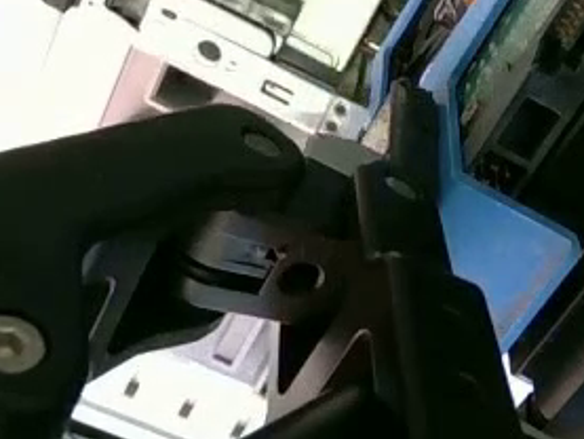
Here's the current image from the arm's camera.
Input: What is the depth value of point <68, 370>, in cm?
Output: Around 7.3 centimetres.
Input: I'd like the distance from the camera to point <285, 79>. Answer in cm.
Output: Around 29.6 centimetres.
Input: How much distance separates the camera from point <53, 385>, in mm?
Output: Around 71 millimetres.
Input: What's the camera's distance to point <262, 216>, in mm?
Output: Around 110 millimetres.
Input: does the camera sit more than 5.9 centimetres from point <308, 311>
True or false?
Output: True.
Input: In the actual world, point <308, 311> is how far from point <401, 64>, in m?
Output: Around 0.125 metres.
